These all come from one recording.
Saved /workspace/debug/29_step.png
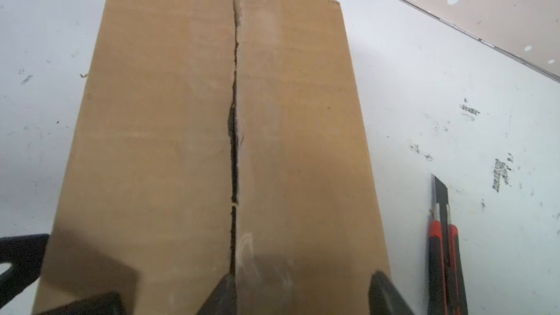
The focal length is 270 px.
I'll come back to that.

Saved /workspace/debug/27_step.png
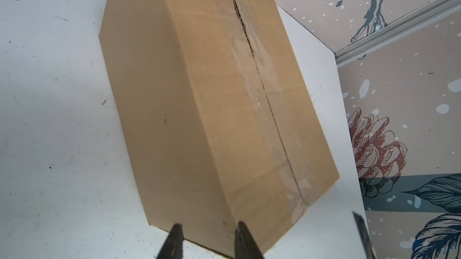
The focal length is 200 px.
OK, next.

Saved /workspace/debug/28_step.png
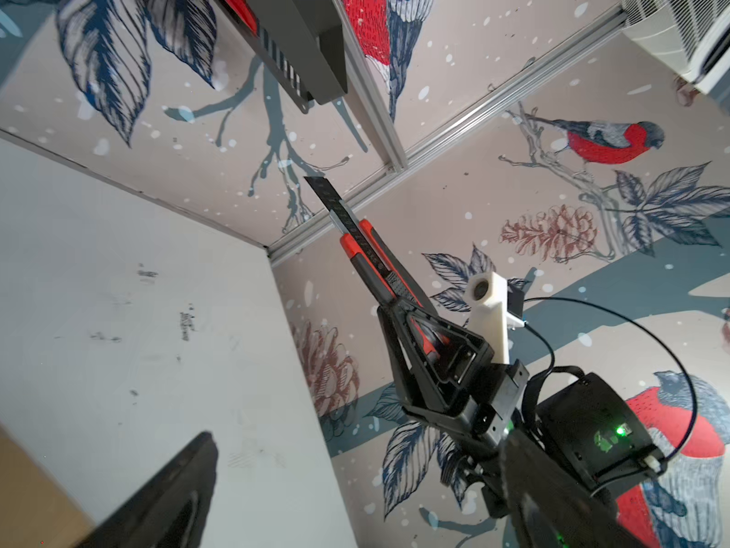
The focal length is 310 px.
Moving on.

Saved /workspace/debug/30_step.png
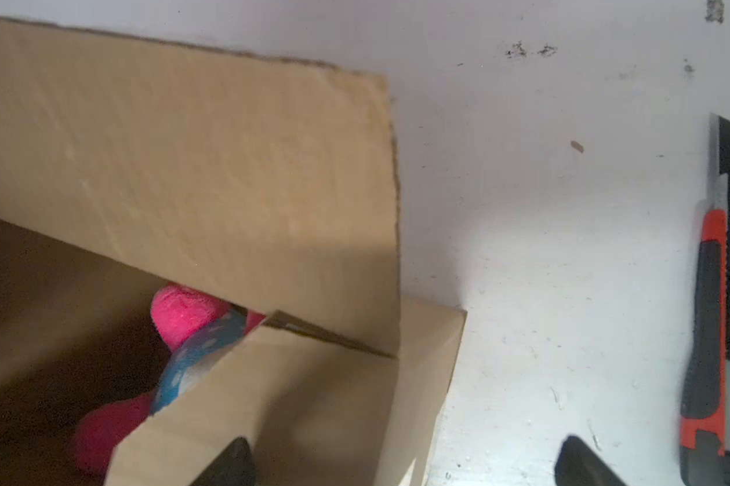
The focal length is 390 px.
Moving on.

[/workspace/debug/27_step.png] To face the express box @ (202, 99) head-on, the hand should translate 2 mm left and 45 mm up.
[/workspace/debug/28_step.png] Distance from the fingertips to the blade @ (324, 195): 180 mm.
